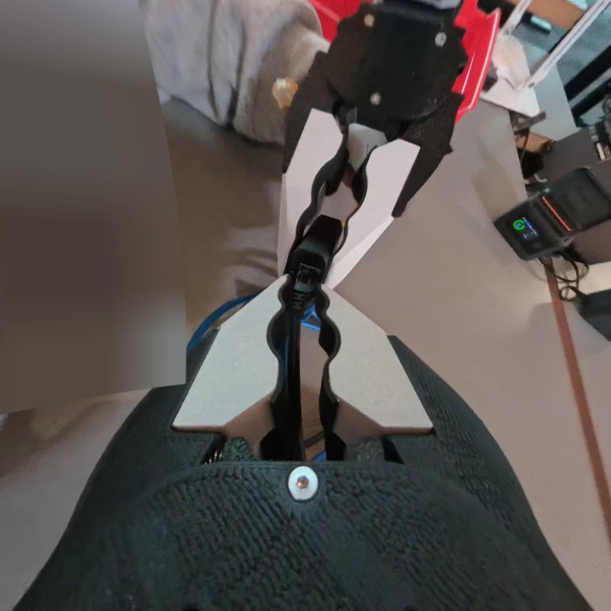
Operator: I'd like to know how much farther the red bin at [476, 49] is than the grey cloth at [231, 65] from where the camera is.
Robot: 9.1 cm more distance.
